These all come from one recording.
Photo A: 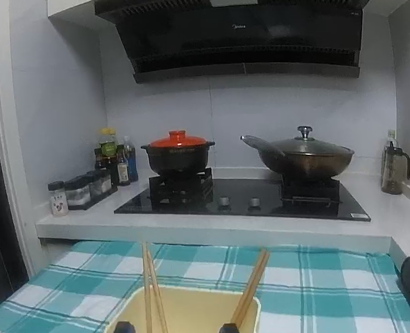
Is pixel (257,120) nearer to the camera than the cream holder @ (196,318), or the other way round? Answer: cream holder @ (196,318)
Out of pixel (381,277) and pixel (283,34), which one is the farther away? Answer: pixel (283,34)
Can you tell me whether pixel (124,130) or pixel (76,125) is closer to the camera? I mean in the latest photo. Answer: pixel (76,125)
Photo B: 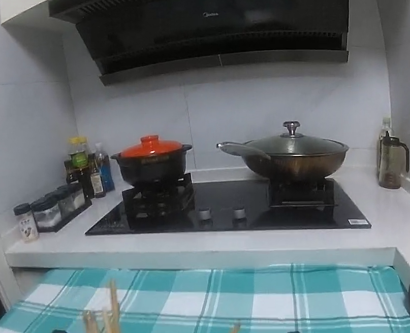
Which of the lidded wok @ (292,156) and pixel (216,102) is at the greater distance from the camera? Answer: pixel (216,102)
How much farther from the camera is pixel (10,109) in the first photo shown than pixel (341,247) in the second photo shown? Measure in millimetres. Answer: 189
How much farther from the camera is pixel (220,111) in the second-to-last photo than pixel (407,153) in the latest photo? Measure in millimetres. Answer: 391
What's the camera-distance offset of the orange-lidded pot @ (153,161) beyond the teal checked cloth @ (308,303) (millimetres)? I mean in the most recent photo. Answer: 375
